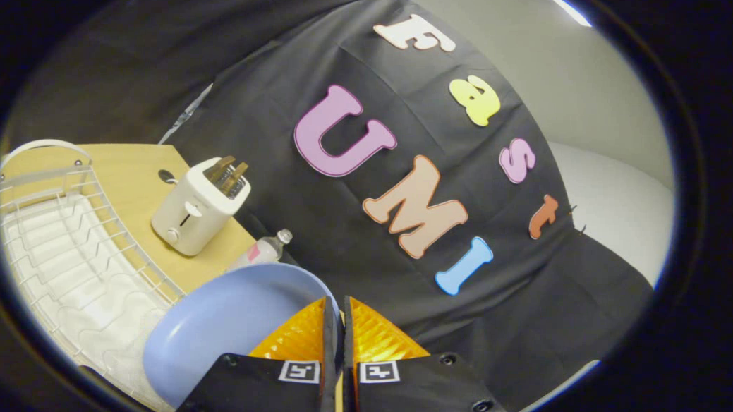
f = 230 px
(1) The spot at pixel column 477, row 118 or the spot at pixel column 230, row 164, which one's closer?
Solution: The spot at pixel column 230, row 164.
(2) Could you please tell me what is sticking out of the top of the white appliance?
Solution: Slices of brown bread
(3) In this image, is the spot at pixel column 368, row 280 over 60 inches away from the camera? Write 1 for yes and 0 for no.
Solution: 0
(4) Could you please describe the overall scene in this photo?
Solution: A black gripper with yellow-orange fingers is held over a light wooden surface with several kitchen items on it. Behind them hangs a dark cloth decorated with large colourful letters. The view is a round, wide-angle one with dark edges.
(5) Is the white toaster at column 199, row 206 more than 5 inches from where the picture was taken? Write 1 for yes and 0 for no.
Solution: 1
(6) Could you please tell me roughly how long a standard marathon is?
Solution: About 42 kilometres
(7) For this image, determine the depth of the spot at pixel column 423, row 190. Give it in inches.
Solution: 30.9 inches.
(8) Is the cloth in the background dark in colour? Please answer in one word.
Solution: Yes
